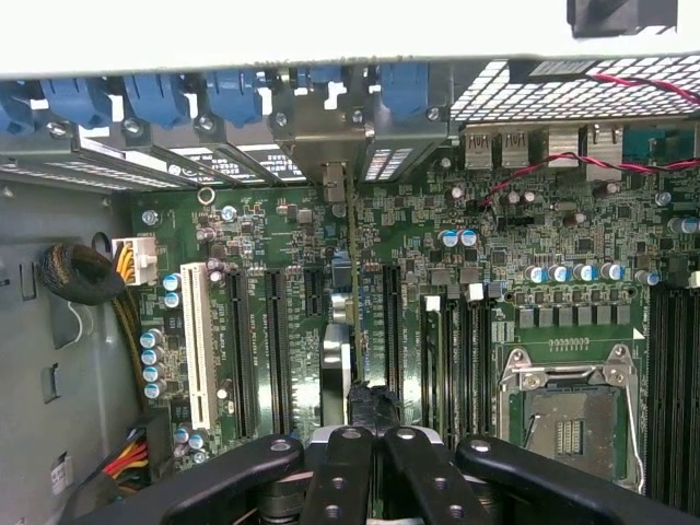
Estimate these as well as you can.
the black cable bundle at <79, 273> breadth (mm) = 29
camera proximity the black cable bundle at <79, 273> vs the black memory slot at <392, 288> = black cable bundle
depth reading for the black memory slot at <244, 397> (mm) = 232
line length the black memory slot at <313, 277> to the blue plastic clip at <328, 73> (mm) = 133
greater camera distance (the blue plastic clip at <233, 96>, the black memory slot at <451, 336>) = black memory slot
